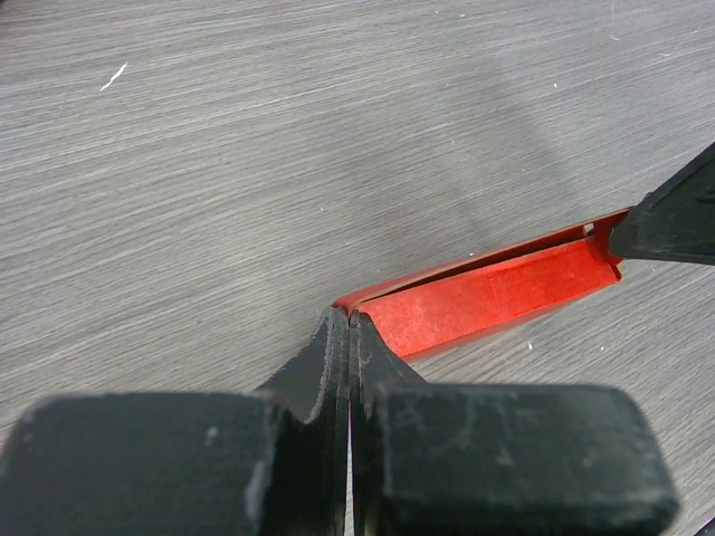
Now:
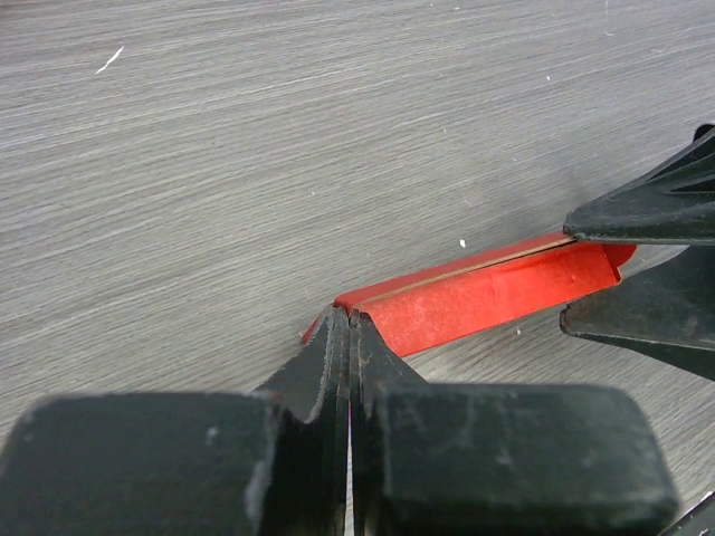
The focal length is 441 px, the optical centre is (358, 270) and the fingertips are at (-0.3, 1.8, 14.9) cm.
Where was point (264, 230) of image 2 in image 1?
[273, 248]
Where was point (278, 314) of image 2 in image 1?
[289, 334]
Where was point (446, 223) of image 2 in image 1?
[456, 237]
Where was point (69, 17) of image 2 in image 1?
[72, 33]
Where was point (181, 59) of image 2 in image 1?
[186, 74]
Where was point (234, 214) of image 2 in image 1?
[242, 233]
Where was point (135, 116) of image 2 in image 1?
[141, 134]
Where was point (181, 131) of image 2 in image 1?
[187, 148]
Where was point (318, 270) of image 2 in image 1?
[329, 288]
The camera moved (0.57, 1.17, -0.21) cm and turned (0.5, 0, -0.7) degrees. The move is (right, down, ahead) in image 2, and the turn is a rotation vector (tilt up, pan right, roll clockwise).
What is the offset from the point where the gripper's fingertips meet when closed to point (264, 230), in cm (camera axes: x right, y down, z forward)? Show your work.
In image 1: (273, 248)
Lens distortion: small
Without the rotation = (273, 248) rotated by (-0.5, 0, 0.7) degrees = (273, 251)
Parallax in y = 251 − 230 = 21 px
Pixels from centre = 251 − 270 = -19 px
Depth = (focal length × move down − pixels from centre × move ahead) / parallax = (441 × 1.17 − (-19) × (-0.21)) / 21 = (515.97 − 3.99) / 21 = 511.98 / 21 = 24.4 cm
Right of the camera = (x − centre x) × depth / focal length = (264 − 358) × 24.4 / 441 = -5.2 cm
Down from the camera = (y − centre y) × depth / focal length = (230 − 270) × 24.4 / 441 = -2.2 cm
Offset = (right, down, depth) − fingertips = (-5.2, -2.2, 24.4) − (-0.3, 1.8, 14.9) = (-4.9, -4.0, 9.5) cm
Between the fingers? no
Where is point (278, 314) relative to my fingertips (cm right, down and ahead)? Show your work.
In image 1: (289, 334)
Lens distortion: small
Without the rotation = (289, 334) rotated by (-0.5, 0, 0.7) degrees = (288, 337)
Parallax in y = 337 − 314 = 23 px
Pixels from centre = 337 − 270 = 67 px
Depth = (focal length × move down − pixels from centre × move ahead) / parallax = (441 × 1.17 − 67 × (-0.21)) / 23 = (515.97 − (-14.07)) / 23 = 530.04 / 23 = 23.0 cm
Right of the camera = (x − centre x) × depth / focal length = (278 − 358) × 23.0 / 441 = -4.2 cm
Down from the camera = (y − centre y) × depth / focal length = (314 − 270) × 23.0 / 441 = 2.3 cm
Offset = (right, down, depth) − fingertips = (-4.2, 2.3, 23.0) − (-0.3, 1.8, 14.9) = (-3.9, 0.5, 8.1) cm
Between the fingers? no
